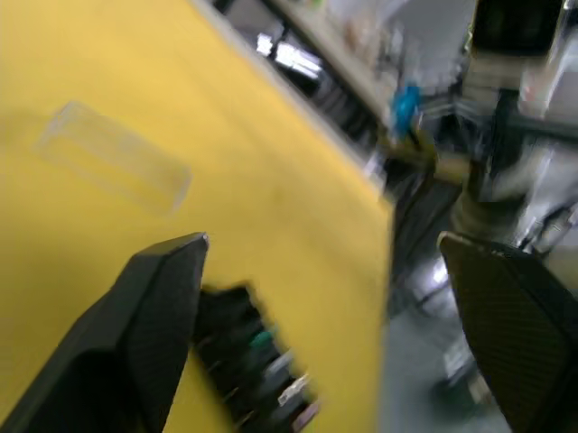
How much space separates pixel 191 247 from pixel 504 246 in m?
0.074

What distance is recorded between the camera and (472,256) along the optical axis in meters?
0.086

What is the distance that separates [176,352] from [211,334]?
122 millimetres

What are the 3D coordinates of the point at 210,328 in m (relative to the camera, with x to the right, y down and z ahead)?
(-0.041, 0.060, 0.192)

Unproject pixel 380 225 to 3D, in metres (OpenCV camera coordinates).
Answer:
(0.139, 0.012, 0.533)

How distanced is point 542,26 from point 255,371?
0.236 m

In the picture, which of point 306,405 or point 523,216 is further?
point 523,216

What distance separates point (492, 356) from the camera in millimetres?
76

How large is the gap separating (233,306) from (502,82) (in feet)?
0.679

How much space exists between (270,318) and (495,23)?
226 mm

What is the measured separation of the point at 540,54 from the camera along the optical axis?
185 millimetres

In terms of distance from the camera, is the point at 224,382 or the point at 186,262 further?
the point at 224,382

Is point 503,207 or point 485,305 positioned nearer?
point 485,305

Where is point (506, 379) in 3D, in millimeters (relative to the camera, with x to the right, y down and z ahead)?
(45, 33, 72)

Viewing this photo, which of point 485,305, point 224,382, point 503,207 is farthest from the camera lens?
point 503,207

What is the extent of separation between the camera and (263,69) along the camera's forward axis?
66.8cm

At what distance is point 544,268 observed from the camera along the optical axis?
0.230 feet

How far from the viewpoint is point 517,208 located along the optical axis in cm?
32.3

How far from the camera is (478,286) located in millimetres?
82

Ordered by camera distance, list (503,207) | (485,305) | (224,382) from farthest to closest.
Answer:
(503,207) → (224,382) → (485,305)

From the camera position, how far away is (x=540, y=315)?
62 mm

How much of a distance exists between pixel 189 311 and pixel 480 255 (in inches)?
2.75

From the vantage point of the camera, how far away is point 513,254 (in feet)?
0.245
